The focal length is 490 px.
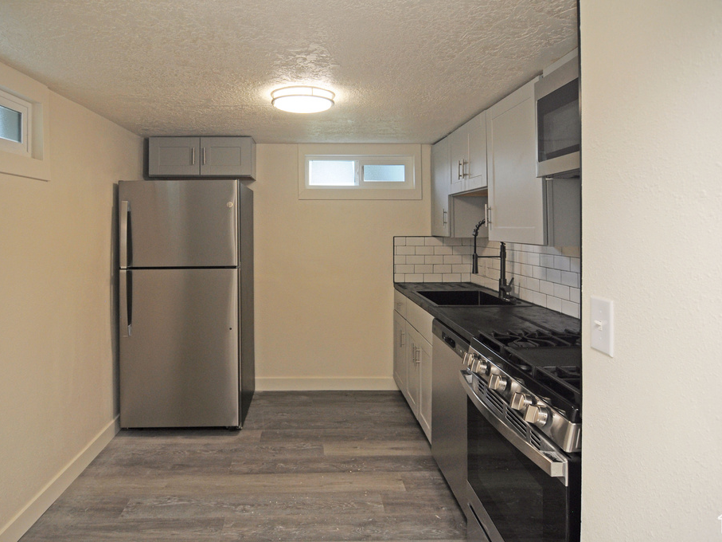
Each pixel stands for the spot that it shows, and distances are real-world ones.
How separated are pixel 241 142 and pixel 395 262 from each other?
1.68m

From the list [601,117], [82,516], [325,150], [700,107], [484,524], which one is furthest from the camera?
[325,150]

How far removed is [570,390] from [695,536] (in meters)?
0.55

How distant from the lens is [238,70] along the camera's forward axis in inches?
91.7

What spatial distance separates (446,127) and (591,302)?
2738mm

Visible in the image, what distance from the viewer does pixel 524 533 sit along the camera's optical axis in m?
1.54

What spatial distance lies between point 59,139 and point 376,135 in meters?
2.24

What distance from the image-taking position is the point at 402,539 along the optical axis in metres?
2.26

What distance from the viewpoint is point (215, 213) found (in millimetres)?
3435

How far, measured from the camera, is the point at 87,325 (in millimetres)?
2978

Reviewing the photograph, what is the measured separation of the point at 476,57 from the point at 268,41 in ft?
3.00

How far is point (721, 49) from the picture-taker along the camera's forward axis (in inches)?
29.9

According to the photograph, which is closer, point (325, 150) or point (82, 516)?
point (82, 516)

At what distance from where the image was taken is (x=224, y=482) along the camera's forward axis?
275cm

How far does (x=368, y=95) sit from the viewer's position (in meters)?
2.77

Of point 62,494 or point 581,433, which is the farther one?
point 62,494

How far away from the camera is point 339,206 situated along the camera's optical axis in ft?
14.4

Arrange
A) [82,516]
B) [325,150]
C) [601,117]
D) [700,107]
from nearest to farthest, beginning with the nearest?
[700,107], [601,117], [82,516], [325,150]

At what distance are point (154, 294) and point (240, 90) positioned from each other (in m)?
1.59

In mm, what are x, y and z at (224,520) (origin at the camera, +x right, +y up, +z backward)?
(-674, -1231, -2388)

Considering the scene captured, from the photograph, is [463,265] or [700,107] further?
[463,265]

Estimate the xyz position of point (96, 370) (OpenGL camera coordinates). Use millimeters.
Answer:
(-1721, -645, -3114)

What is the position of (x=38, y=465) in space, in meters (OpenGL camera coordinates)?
(-1.63, -0.98, -2.41)
